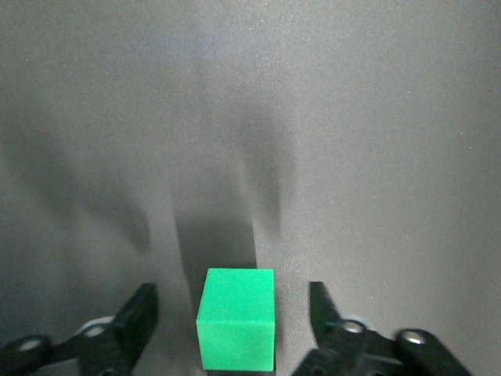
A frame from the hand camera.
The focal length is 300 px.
To be in line with the green cube, the fingertips should slide 0.004 m to the right.
